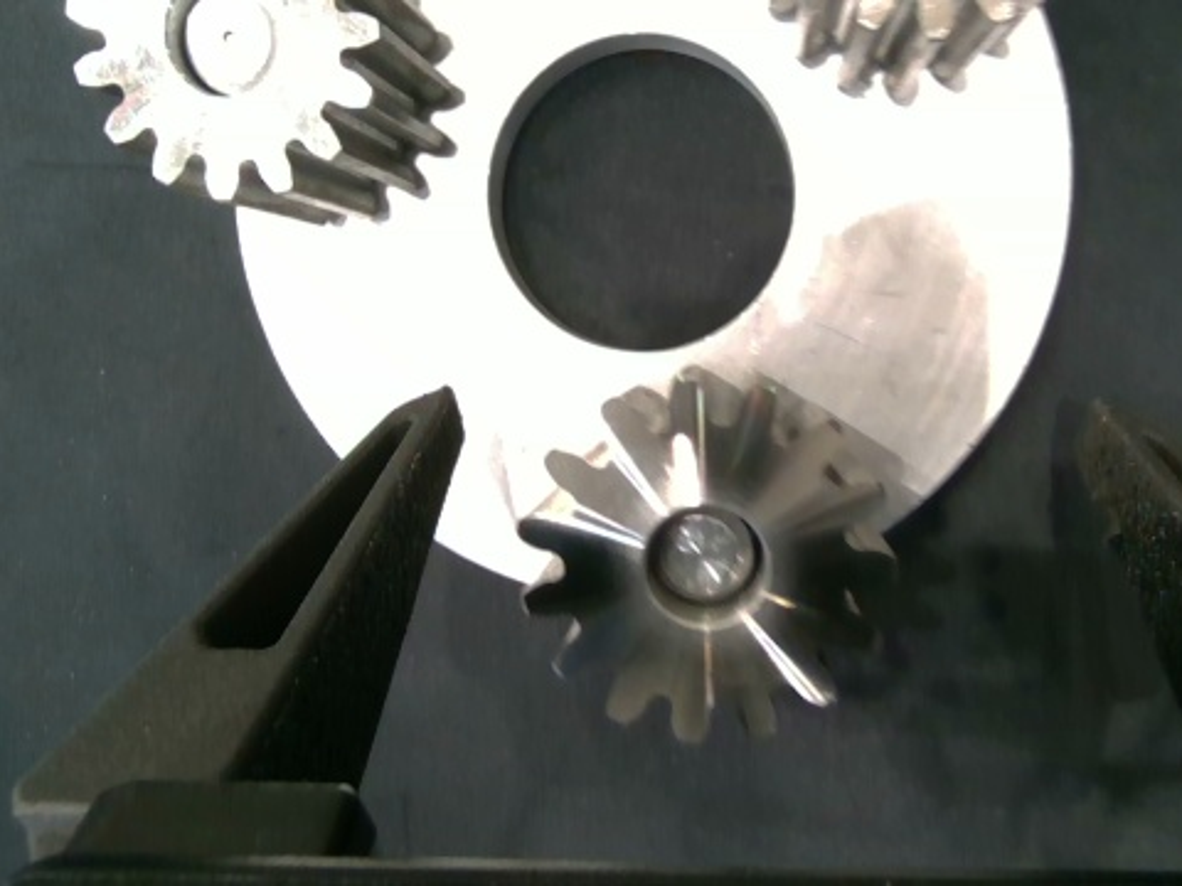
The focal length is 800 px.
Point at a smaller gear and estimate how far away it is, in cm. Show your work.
Location: (722, 574)
Endpoints: (663, 698), (757, 388)
Size in the image = √((757 − 663)² + (698 − 388)²) = 324 px
True size ≈ 4.4 cm
Distance from the camera = focal length × true size / size in the image = 800 × 4.4 / 324 = 10.9 cm
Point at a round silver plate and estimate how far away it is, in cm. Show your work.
Location: (892, 321)
Endpoints: (252, 290), (1052, 290)
Size in the image = 1052 − 252 = 800 px
True size ≈ 13.5 cm
Distance from the camera = focal length × true size / size in the image = 800 × 13.5 / 800 = 13.5 cm
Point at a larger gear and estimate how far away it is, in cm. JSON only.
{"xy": [286, 89], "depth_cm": 10.8}
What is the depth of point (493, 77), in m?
0.129
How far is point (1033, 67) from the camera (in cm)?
12.6
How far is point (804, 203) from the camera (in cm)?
13.1
